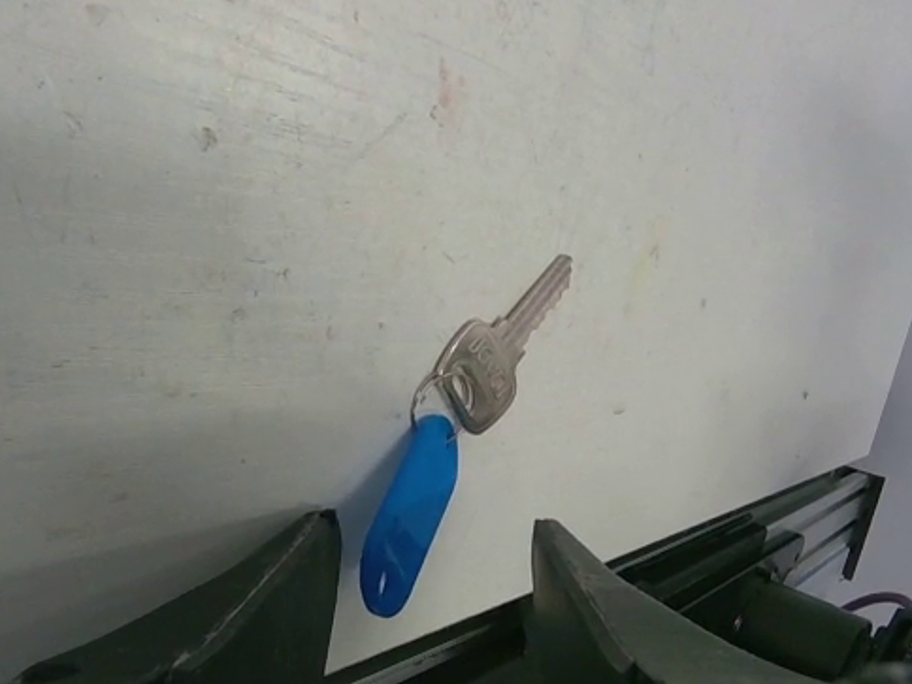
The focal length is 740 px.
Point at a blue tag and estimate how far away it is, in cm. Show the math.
Pixel: (409, 515)
Edges: (369, 607), (450, 422)
Size in pixels = √((450 − 369)² + (607 − 422)²) = 202 px
Physical size ≈ 4.5 cm
Distance = focal length × physical size ÷ size in pixels = 740 × 4.5 ÷ 202 = 16.5 cm
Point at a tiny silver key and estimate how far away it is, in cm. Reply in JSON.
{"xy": [477, 364], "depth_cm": 17.2}
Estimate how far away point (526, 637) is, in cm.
23.8
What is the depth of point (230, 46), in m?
0.109
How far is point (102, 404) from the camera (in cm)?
11.0
